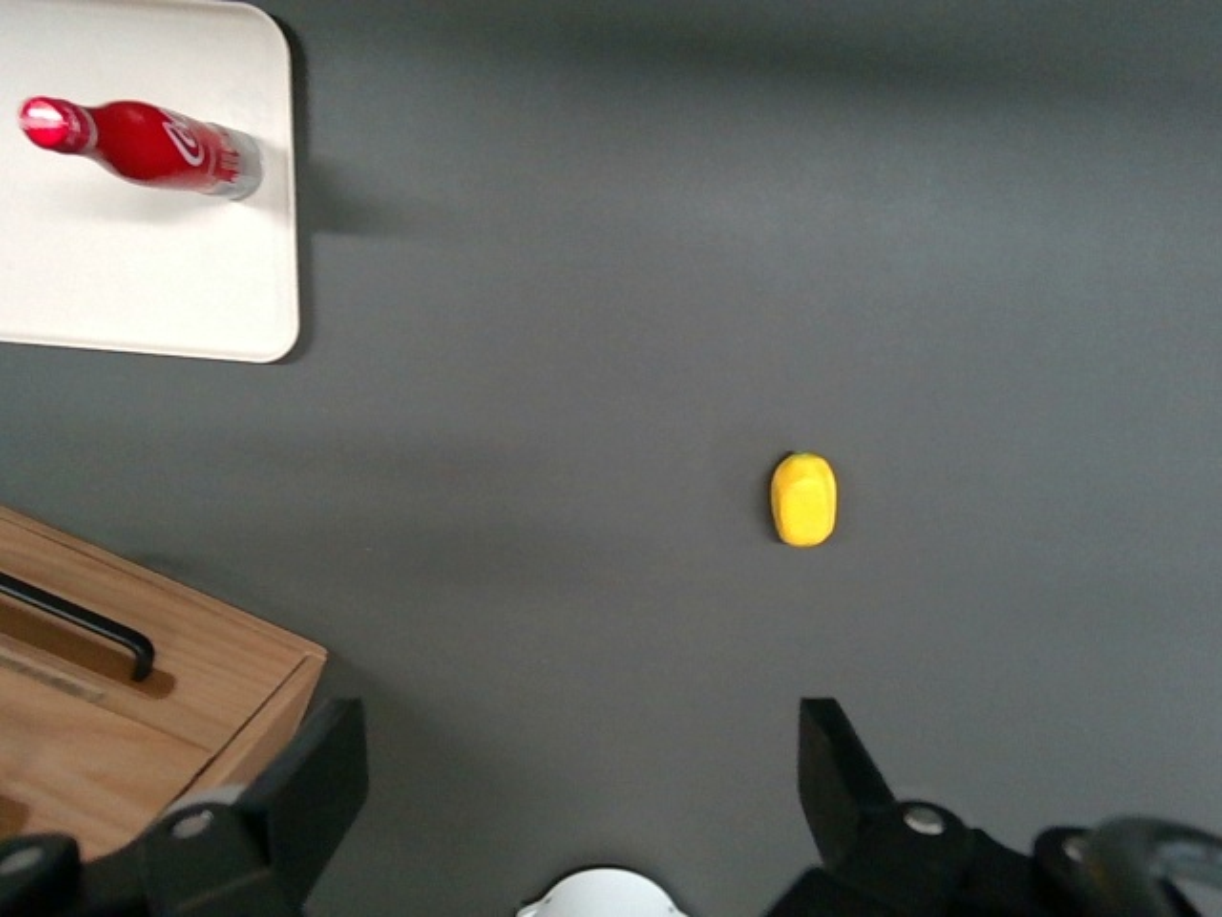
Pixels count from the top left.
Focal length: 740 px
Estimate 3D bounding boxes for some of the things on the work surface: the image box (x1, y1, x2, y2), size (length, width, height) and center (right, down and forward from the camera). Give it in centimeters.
yellow computer mouse: [771, 453, 836, 546]; [7.0, 4.7, 4.2]; [15.8, 3.0, 61.0] cm

